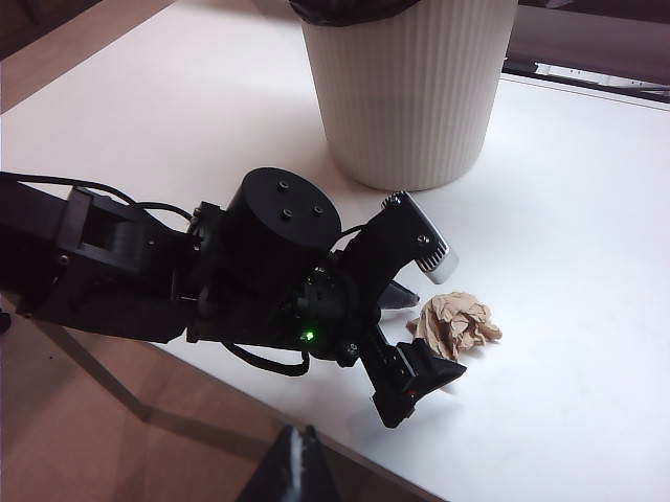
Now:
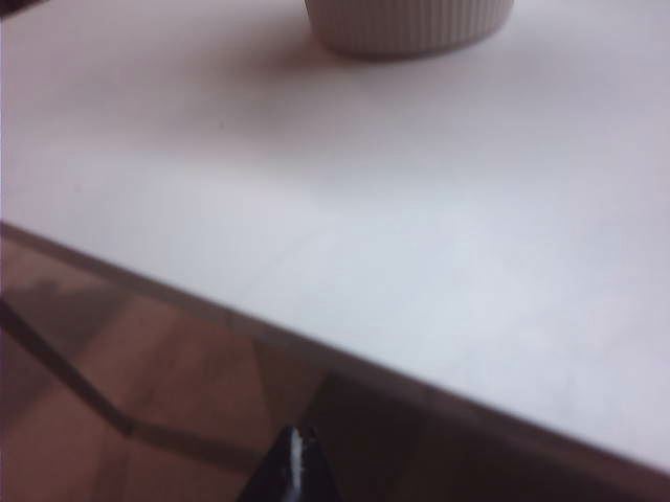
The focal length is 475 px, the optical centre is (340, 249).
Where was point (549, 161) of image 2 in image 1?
[489, 317]
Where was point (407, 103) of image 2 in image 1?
hidden
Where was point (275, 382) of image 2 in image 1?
hidden
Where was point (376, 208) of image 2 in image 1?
hidden
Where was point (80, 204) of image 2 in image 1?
hidden
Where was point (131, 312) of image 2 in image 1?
hidden
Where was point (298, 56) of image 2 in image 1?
[321, 182]
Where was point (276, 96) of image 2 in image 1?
hidden
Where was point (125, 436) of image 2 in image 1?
[144, 420]
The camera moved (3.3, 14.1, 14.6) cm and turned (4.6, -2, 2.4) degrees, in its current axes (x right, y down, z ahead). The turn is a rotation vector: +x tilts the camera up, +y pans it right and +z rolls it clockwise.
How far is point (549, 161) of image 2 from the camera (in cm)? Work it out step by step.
Same point in image 1: (489, 317)
Lens distortion: small
Without the rotation = (489, 317) rotated by (-4.6, 2, -2.4) degrees = (513, 351)
Shift in y = 351 - 161 = 190 px
Pixels from centre = 351 - 249 = 102 px
Depth = (focal length * move down - pixels from centre * move ahead) / shift = (475 * 14.1 - 102 * 14.6) / 190 = (6697.5 - 1489.2) / 190 = 5208.3 / 190 = 27.4 cm
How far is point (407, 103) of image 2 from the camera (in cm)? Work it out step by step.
Same point in image 1: hidden, so can't triangulate
Estimated depth ~ 34.7 cm
